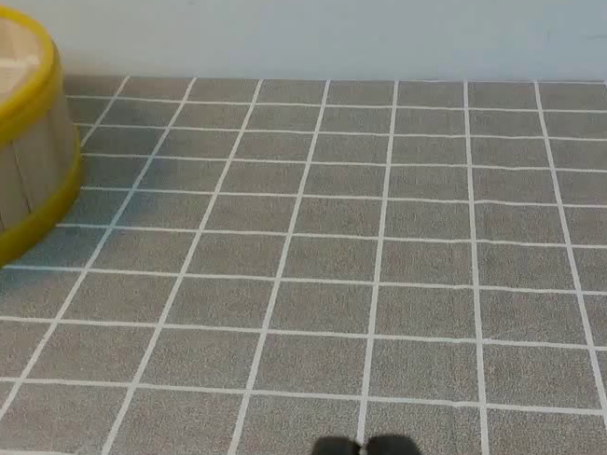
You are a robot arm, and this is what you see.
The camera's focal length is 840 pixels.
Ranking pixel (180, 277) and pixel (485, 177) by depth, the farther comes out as pixel (485, 177).
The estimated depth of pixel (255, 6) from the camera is five hundred ninety-three millimetres.
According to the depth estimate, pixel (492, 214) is four hundred fifty-seven millimetres from the camera.
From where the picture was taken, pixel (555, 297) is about three hundred ninety-three millimetres away.
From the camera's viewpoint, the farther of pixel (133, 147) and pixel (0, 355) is pixel (133, 147).
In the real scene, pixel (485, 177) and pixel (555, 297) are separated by one hundred seventeen millimetres, point to point.
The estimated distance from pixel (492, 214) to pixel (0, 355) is two hundred fifty-eight millimetres.
